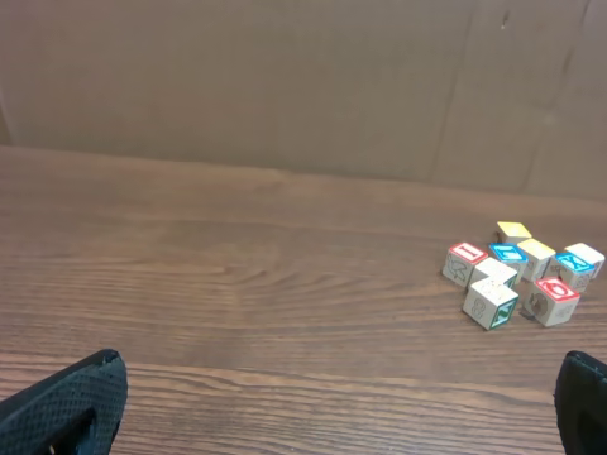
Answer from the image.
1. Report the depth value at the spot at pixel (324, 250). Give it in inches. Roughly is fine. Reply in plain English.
It's 17 in away.
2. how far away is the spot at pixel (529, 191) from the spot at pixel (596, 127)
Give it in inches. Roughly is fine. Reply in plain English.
Roughly 5 in.
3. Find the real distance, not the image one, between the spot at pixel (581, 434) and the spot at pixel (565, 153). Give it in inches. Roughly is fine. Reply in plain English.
Around 25 in, point to point.
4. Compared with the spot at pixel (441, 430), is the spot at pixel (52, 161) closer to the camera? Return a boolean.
False
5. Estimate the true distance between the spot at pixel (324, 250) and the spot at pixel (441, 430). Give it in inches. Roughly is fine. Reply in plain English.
9 in or so.
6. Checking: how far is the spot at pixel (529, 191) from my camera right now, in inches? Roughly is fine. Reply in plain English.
I'd estimate 24 in.
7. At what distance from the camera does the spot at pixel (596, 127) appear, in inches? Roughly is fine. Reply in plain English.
Somewhere near 22 in.
